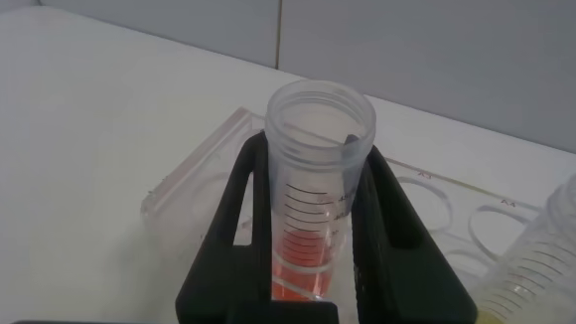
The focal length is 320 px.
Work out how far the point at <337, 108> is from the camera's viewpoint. Somewhere near 0.121 meters.
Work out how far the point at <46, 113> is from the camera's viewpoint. Somewhere near 0.280 meters.
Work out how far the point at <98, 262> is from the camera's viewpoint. Somewhere near 0.182 meters.
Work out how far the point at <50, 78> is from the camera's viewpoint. Somewhere near 0.324 meters.
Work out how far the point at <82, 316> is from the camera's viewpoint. Somewhere near 0.160 meters.
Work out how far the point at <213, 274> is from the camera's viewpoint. Somewhere near 0.072 meters.
